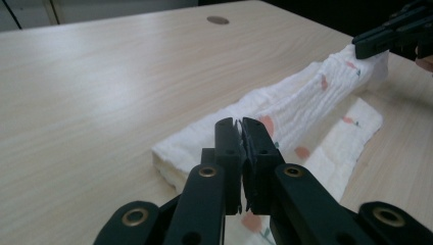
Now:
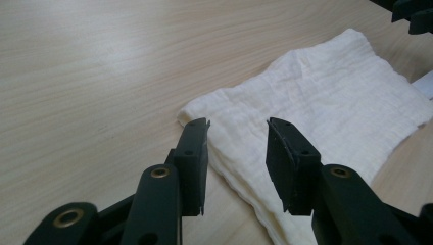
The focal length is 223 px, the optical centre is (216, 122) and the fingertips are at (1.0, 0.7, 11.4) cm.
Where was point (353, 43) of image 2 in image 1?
[316, 72]
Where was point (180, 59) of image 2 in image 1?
[159, 107]
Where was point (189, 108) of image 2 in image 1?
[161, 149]
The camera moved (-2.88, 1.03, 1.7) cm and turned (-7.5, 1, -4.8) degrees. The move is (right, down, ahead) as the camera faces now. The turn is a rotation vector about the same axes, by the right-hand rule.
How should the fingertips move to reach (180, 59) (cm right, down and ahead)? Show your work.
Same point in image 1: (159, 107)
Lens distortion: small
Without the rotation = (159, 107) rotated by (7.5, -1, 4.8) degrees = (156, 72)
Disparity in x = 156 - 180 = -24 px
Pixels from centre = 156 - 216 = -60 px
Depth = (focal length * move right - pixels from centre * move ahead) / disparity = (223 * (-2.88) - (-60) * 1.7) / (-24) = (-642.24 - (-102)) / (-24) = -540.24 / (-24) = 22.5 cm
Right of the camera = (x - centre x) * depth / focal length = (180 - 216) * 22.5 / 223 = -3.6 cm
Down from the camera = (y - centre y) * depth / focal length = (59 - 122) * 22.5 / 223 = -6.4 cm
Offset = (right, down, depth) - fingertips = (-3.6, -6.4, 22.5) - (1.0, 0.7, 11.4) = (-4.6, -7.1, 11.1) cm
Between the fingers? no
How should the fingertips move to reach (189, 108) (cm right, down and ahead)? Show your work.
Same point in image 1: (161, 149)
Lens distortion: small
Without the rotation = (161, 149) rotated by (7.5, -1, 4.8) degrees = (156, 115)
Disparity in x = 156 - 189 = -33 px
Pixels from centre = 156 - 216 = -60 px
Depth = (focal length * move right - pixels from centre * move ahead) / disparity = (223 * (-2.88) - (-60) * 1.7) / (-33) = (-642.24 - (-102)) / (-33) = -540.24 / (-33) = 16.4 cm
Right of the camera = (x - centre x) * depth / focal length = (189 - 216) * 16.4 / 223 = -2.0 cm
Down from the camera = (y - centre y) * depth / focal length = (108 - 122) * 16.4 / 223 = -1.0 cm
Offset = (right, down, depth) - fingertips = (-2.0, -1.0, 16.4) - (1.0, 0.7, 11.4) = (-3.0, -1.7, 5.0) cm
Between the fingers? no
